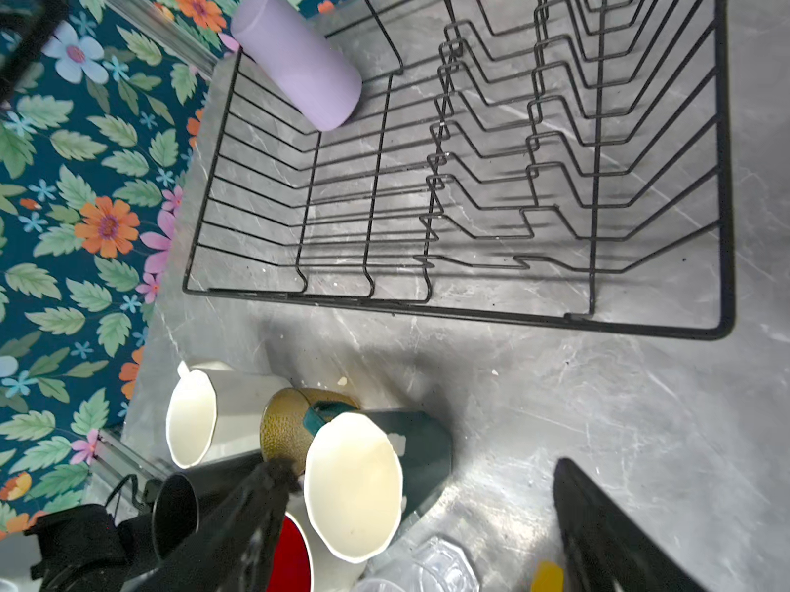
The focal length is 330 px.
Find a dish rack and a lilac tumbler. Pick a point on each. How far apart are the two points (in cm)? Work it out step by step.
Dish rack: at (516, 190), depth: about 32.2 cm
Lilac tumbler: at (296, 56), depth: about 35.3 cm
Offset across the image: about 26.7 cm
Depth offset = 35.3 - 32.2 = 3.1 cm
Distance = sqrt(offset across the image^2 + depth offset^2) = sqrt(26.7^2 + 3.1^2) = 26.9 cm
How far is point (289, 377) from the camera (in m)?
0.421
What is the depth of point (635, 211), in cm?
27.1
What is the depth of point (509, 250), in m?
0.314
